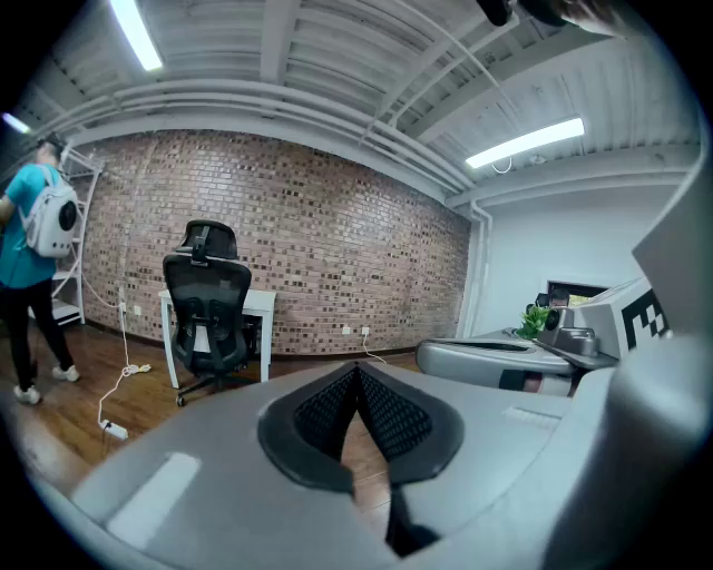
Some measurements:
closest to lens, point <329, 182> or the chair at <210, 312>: the chair at <210, 312>
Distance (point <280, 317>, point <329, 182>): 1.52 m
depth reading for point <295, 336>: 1.66 m
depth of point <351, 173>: 1.73 m
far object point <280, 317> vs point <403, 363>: point <403, 363>
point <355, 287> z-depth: 1.88 m
